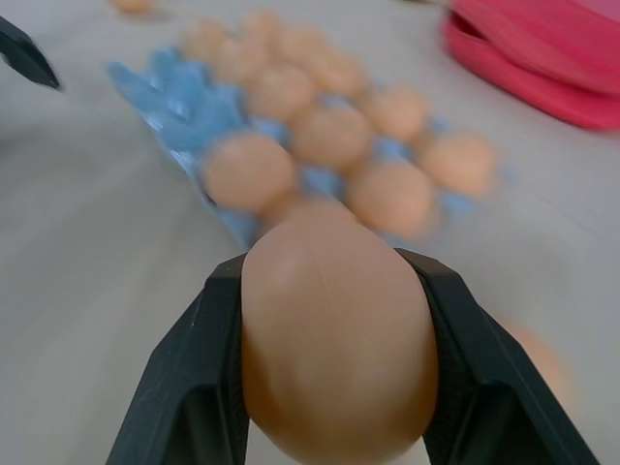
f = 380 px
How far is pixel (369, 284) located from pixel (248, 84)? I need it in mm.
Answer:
around 197 mm
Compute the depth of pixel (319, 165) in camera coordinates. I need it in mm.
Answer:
around 194 mm
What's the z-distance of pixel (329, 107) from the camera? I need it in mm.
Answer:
around 216 mm
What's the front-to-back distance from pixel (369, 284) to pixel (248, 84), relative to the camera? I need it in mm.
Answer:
around 165 mm
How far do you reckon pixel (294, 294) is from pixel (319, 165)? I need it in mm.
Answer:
around 138 mm
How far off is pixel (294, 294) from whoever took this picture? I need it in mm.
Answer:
around 63 mm
